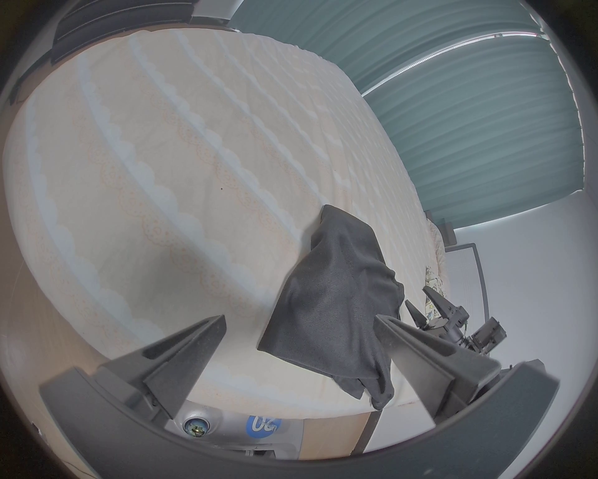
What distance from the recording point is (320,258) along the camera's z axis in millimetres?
162

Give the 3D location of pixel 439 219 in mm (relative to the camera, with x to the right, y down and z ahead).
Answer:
(1739, -256, 1589)

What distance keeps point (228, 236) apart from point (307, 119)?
25.7 centimetres

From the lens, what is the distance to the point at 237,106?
156 mm

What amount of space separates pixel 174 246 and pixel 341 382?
0.243 metres

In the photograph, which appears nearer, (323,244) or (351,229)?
(323,244)

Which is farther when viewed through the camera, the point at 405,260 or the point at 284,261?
the point at 405,260

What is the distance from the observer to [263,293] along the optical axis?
135 millimetres

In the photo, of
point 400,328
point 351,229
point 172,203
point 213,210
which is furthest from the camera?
point 351,229

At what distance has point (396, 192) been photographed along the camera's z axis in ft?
1.923

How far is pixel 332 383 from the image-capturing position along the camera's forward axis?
0.532ft

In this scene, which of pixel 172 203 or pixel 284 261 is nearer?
pixel 172 203

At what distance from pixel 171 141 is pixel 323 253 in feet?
0.580

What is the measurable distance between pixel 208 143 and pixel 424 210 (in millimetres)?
2180

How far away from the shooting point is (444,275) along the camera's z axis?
97.5cm

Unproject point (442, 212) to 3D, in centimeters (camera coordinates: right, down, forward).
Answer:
(170.7, -32.0, 150.7)

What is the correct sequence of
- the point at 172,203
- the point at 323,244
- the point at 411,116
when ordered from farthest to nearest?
1. the point at 411,116
2. the point at 323,244
3. the point at 172,203

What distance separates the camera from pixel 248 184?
14.8 cm

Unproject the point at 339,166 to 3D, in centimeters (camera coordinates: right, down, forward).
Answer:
(7.5, -13.4, 27.7)

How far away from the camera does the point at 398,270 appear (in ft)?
1.280

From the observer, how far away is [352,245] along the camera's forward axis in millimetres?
189

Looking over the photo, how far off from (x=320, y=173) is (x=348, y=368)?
10.22 inches

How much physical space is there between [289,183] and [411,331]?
17.9 cm
